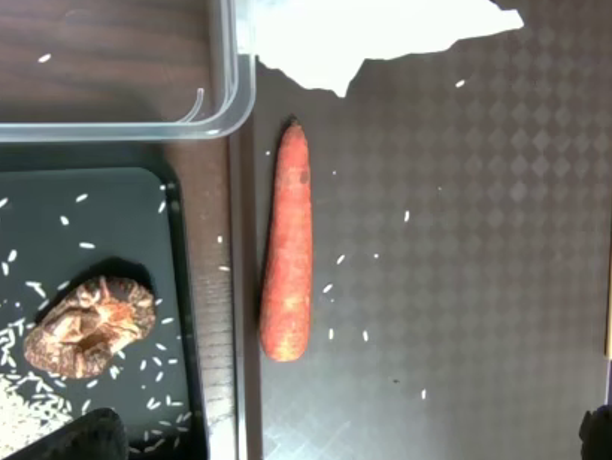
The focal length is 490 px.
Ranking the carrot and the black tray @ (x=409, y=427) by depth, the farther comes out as the black tray.
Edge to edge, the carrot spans 2.4 cm.
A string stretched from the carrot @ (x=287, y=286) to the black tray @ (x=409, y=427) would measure 13.9 cm.
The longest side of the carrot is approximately 14.0 cm.
